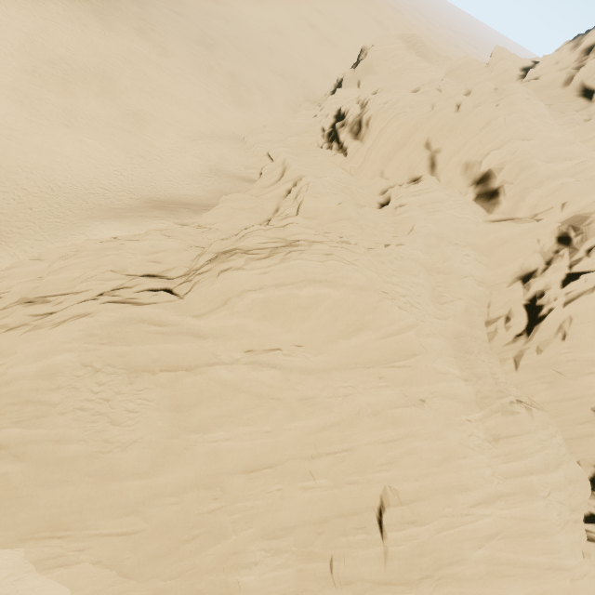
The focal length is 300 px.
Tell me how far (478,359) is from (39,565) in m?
26.1

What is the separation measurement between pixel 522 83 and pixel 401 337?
3101 cm

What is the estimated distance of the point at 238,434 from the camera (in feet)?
42.7

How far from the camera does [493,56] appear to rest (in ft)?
99.8

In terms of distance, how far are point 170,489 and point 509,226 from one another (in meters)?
25.2

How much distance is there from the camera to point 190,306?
13.1 m

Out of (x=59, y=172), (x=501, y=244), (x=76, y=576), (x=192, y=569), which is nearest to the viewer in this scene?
(x=192, y=569)

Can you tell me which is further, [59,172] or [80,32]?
[80,32]

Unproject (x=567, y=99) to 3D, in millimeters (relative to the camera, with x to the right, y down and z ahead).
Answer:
(22681, -16669, 24984)

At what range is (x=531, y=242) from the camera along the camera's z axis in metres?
20.8

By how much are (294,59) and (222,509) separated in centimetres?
8383

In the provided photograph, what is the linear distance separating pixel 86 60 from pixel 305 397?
40170mm

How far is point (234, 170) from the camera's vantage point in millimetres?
35125

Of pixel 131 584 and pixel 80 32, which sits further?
pixel 80 32

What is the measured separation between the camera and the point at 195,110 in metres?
36.8

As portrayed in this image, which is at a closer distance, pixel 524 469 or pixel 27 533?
pixel 27 533

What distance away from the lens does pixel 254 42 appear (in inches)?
2477

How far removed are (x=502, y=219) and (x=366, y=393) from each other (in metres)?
18.4

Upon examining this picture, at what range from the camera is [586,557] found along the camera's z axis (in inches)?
625

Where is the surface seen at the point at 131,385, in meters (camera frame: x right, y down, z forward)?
(-6.57, 3.48, 11.77)

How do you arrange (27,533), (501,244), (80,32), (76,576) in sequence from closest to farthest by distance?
(27,533) < (76,576) < (501,244) < (80,32)

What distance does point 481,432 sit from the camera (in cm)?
1544

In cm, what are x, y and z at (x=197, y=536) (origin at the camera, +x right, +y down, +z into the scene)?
(-433, 1036, 1288)
